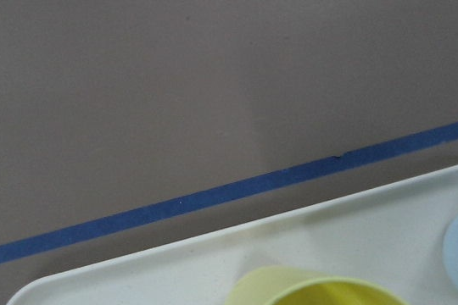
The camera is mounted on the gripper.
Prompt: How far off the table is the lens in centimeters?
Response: about 22.7 centimetres

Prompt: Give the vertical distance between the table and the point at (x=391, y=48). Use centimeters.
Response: about 0.0 centimetres

